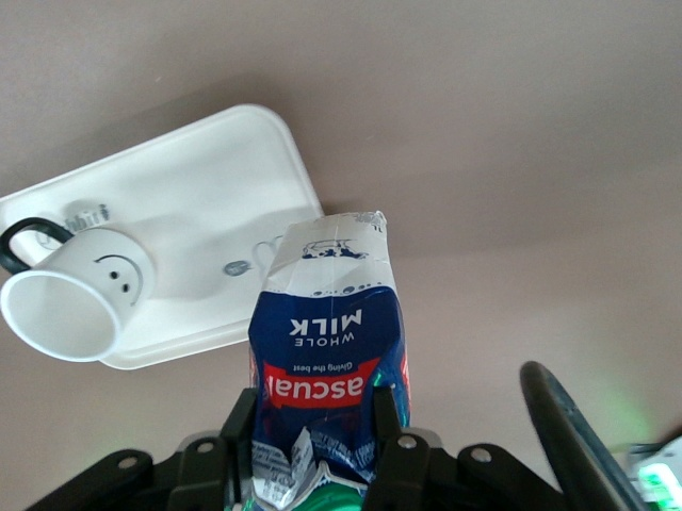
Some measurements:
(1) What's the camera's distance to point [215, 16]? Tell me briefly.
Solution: Estimated at 29.8 centimetres.
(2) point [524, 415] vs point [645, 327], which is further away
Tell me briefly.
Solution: Point [524, 415] is further.
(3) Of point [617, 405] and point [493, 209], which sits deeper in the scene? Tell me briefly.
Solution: Point [617, 405], by depth.
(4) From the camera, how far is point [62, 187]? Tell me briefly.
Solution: The depth is 35.6 centimetres.
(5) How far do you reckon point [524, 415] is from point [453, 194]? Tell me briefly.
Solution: Estimated: 32.2 centimetres.
